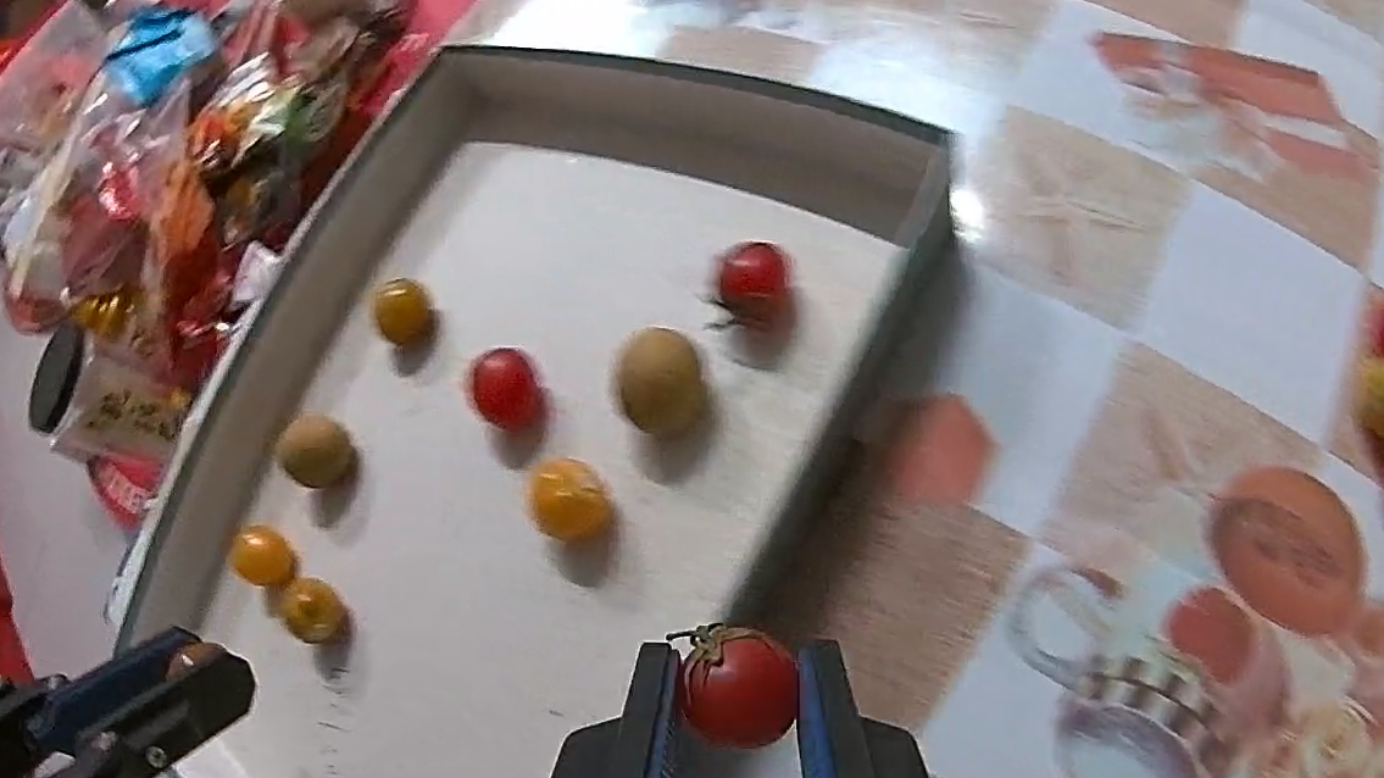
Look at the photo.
The width across the glossy red tomato at (755, 276) works out to 20 mm.
The distance between the lens and the tray is 246 mm.
Between the glossy red tomato at (755, 276) and the red cherry tomato at (735, 678), the nearer to the camera turns out to be the red cherry tomato.
distance from the red cherry tomato at (735, 678) to the tray at (566, 199) is roughly 192 mm
